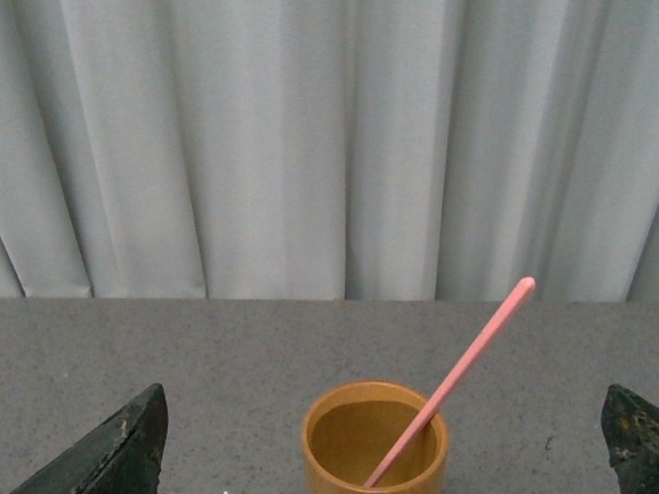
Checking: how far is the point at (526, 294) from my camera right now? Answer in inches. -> Approximately 9.8 inches
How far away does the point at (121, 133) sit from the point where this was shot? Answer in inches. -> Approximately 21.2 inches
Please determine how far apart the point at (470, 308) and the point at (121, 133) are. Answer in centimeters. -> Approximately 43.1 centimeters
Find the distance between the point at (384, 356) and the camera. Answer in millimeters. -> Approximately 548 millimeters
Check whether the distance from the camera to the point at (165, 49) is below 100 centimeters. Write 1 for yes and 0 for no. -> 1
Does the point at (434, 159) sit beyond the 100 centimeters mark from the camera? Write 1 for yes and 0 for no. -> 0
